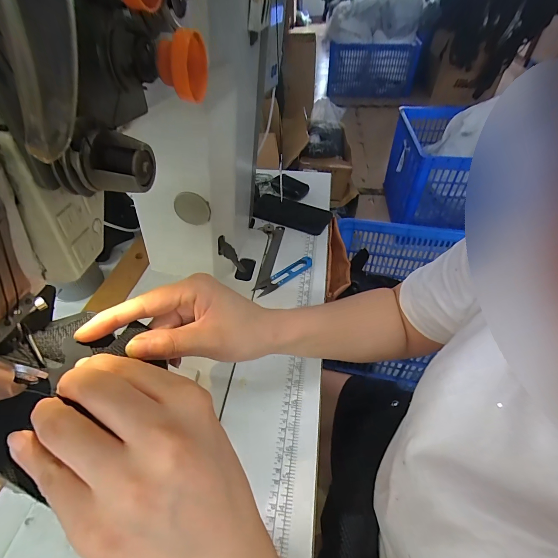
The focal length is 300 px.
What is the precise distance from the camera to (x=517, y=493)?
0.174 m

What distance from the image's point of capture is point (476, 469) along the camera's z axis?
0.648 ft

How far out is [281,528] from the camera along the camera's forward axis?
277 mm

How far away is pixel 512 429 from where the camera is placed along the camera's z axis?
0.637 feet

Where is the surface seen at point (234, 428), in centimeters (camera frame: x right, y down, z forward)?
(-5.0, 16.9, 34.0)

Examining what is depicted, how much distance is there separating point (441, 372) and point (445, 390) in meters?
0.015

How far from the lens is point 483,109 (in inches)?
63.79

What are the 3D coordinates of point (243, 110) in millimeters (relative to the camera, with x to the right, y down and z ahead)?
(-69, -332, 593)

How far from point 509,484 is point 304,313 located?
7.13 inches

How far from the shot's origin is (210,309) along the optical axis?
222mm

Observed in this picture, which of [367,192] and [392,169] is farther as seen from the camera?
[367,192]

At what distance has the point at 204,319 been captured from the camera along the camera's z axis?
0.220 m

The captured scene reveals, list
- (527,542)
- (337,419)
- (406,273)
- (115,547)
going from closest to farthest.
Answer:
(115,547) → (527,542) → (337,419) → (406,273)

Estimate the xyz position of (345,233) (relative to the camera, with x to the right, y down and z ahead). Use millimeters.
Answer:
(211, -145, 952)

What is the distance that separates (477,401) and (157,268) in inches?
17.33

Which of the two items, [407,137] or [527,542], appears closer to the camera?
[527,542]

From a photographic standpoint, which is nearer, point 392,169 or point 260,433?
point 260,433

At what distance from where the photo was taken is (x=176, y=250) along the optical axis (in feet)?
1.511

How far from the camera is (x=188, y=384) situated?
0.152 meters

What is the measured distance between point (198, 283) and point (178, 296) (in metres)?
0.017

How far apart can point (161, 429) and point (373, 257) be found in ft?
3.089

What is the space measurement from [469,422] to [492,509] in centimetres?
5.5

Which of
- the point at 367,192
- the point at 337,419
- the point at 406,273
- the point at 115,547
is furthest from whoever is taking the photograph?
the point at 367,192
